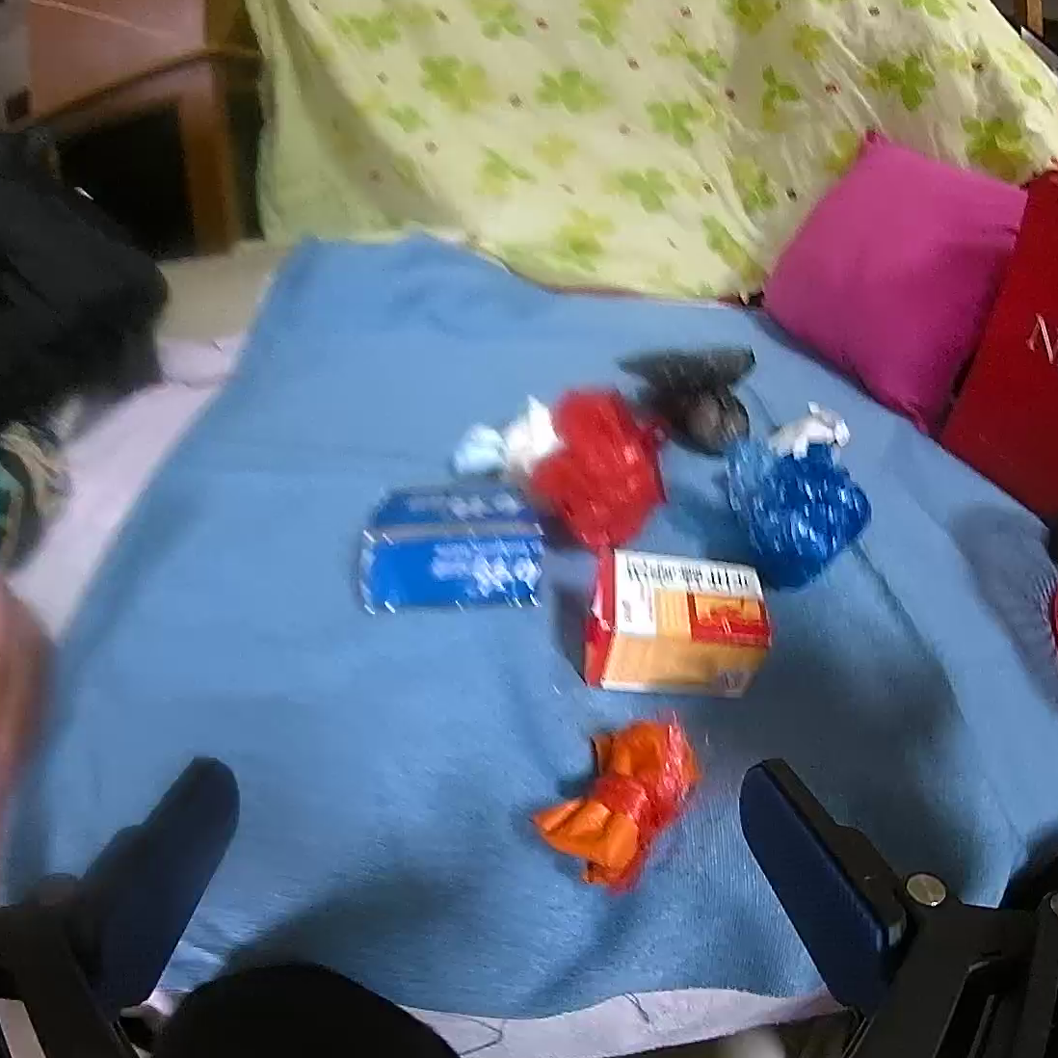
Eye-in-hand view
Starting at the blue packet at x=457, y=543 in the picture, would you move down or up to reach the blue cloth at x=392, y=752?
Down
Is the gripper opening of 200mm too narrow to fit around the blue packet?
No
